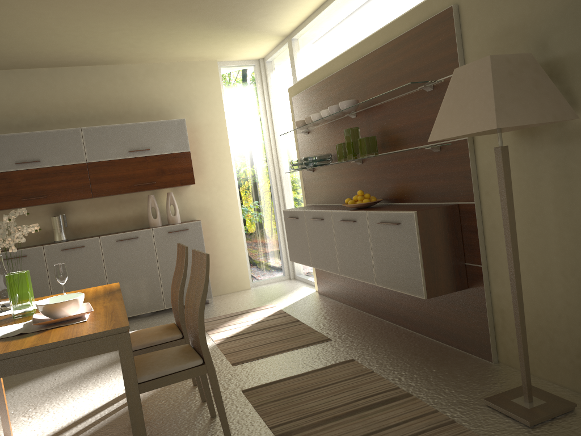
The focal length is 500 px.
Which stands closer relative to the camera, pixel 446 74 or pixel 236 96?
pixel 446 74

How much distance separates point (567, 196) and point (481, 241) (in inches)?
26.9

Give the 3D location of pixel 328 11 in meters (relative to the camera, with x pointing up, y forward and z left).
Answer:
(2.00, 4.86, -0.37)

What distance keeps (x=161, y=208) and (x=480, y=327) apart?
13.7 feet

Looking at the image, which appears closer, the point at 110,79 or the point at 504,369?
the point at 504,369

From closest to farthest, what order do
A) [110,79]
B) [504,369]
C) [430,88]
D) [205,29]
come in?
[504,369]
[430,88]
[205,29]
[110,79]

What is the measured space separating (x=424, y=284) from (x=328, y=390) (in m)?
0.91

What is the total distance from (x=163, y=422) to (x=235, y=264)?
3569 millimetres

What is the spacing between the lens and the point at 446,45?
10.4ft

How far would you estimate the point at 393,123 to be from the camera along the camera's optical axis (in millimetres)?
3850

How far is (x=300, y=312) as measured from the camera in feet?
16.8

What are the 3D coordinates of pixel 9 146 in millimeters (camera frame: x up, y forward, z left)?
(753, 5323, 2968)

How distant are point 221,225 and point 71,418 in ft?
11.3

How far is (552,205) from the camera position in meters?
2.66

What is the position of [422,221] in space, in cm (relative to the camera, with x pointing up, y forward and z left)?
(-2, 320, -84)

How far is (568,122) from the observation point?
2496 millimetres

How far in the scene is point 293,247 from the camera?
5.35 meters

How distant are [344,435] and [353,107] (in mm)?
2377

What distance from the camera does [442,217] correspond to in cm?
325

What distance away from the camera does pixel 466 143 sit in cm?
314

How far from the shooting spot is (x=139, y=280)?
5815 millimetres

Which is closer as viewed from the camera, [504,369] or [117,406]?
[504,369]

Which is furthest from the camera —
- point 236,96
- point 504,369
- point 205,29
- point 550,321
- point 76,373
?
point 236,96
